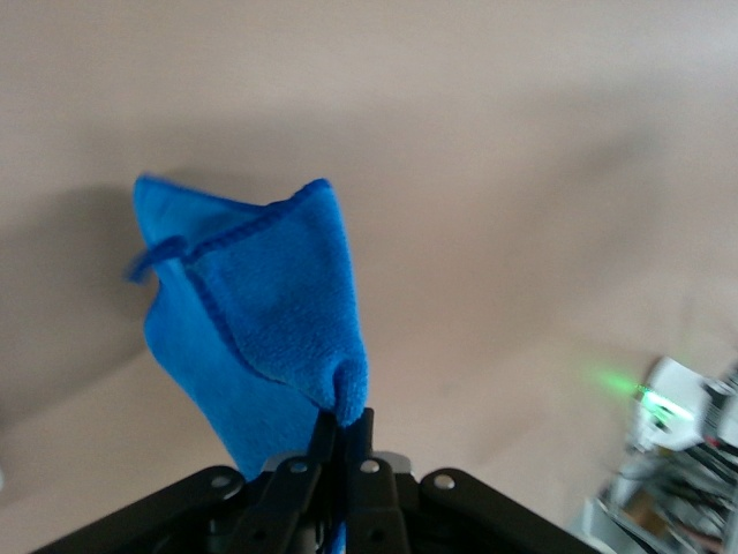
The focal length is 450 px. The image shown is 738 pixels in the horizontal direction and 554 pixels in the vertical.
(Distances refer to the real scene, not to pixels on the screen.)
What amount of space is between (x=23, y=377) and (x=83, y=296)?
0.07 metres

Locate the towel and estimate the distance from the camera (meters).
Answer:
(260, 312), 0.168 meters

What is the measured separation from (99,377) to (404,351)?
319mm

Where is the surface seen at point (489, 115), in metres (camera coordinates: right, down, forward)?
(0.139, -0.197, 0.529)

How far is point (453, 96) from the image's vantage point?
19.30 inches

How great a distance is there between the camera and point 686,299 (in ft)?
3.44

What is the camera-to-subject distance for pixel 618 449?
1.03 meters

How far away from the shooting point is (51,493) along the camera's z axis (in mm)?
353

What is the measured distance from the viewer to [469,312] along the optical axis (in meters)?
0.60

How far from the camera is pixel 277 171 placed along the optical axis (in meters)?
0.40

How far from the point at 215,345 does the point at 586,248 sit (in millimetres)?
690

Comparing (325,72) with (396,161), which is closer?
(325,72)

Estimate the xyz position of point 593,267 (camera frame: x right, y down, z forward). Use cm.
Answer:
(37.5, -2.5, 75.7)

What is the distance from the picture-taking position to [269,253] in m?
0.18

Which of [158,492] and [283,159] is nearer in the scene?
[158,492]

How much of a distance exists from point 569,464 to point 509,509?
930 millimetres

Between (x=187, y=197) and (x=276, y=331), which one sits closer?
(x=276, y=331)

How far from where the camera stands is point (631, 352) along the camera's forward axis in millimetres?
939
